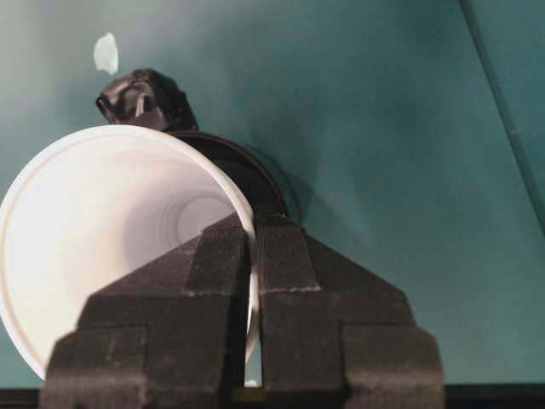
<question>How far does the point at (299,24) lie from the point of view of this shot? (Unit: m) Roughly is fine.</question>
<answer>The point at (299,24) sits about 0.25 m away.</answer>
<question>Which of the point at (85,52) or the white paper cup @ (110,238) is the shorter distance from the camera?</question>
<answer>The white paper cup @ (110,238), it seems.</answer>
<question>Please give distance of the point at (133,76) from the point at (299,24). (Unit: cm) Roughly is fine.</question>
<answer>The distance is about 9 cm.</answer>
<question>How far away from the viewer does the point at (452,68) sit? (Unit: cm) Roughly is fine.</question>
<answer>Maybe 24 cm.</answer>
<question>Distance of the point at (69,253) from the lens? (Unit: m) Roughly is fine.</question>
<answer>I'd estimate 0.17 m.</answer>
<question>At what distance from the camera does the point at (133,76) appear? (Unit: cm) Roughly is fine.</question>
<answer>19 cm from the camera.</answer>
